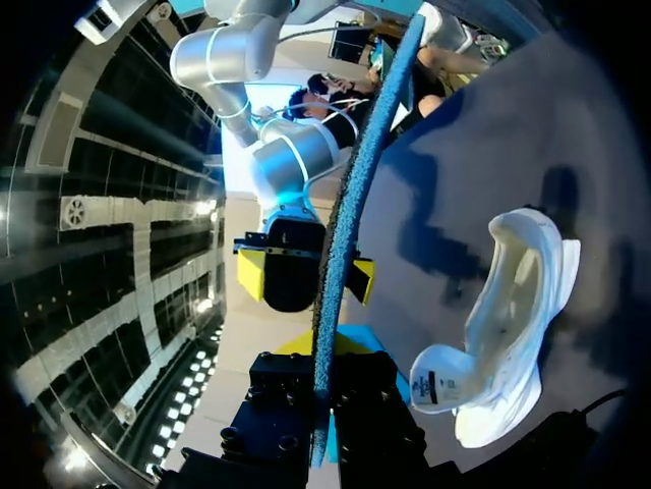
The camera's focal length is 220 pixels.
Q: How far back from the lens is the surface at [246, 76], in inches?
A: 10.0 in
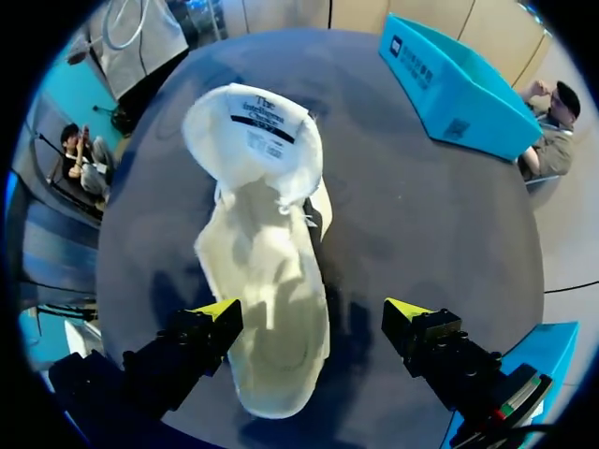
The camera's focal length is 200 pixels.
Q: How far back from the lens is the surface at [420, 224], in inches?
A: 9.0 in
